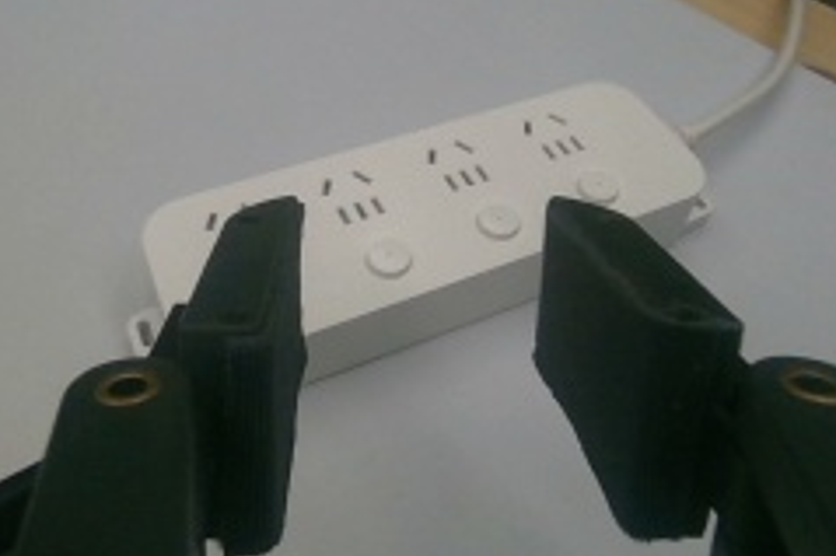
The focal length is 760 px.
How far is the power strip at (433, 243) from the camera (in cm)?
27.8
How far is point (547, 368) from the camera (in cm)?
10.1
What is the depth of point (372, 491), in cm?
23.3
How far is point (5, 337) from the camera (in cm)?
26.0
